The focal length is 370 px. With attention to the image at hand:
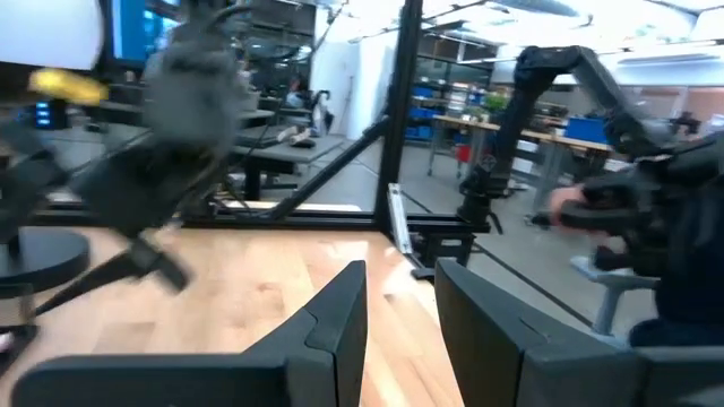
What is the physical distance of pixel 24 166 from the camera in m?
0.268

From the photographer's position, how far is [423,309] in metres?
0.504

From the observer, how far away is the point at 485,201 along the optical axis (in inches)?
33.16

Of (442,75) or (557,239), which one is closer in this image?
(557,239)

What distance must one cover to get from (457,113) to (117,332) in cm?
531.9

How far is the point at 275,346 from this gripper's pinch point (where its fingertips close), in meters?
0.056

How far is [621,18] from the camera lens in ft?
15.423

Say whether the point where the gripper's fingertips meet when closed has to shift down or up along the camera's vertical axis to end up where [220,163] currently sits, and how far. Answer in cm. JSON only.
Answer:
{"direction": "up", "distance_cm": 5.4}

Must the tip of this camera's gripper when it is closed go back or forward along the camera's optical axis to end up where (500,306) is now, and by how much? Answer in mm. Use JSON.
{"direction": "back", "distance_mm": 37}

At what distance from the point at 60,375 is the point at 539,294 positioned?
2.830 metres

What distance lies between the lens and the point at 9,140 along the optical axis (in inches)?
10.31

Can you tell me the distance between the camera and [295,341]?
0.061 m

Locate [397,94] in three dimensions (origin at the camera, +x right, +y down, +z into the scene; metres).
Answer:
(0.063, -0.218, 0.708)

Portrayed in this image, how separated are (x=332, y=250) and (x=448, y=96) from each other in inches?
196.02

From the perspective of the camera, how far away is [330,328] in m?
0.065

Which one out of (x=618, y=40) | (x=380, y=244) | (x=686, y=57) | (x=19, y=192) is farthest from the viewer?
(x=618, y=40)

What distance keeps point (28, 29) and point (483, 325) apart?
0.491 meters

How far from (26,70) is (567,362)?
505 mm

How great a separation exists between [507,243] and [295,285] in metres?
3.243

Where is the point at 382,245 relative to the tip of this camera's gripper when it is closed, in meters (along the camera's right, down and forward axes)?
(0.024, 0.055, 0.595)

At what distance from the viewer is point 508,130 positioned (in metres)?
0.752

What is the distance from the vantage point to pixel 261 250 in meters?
0.614

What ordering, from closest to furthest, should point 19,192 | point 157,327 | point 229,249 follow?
point 19,192 < point 157,327 < point 229,249

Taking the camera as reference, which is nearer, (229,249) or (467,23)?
(229,249)

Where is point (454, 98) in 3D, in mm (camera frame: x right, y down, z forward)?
(1267, -1537, 5193)

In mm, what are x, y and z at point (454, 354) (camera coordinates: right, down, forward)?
(22, 36, 89)
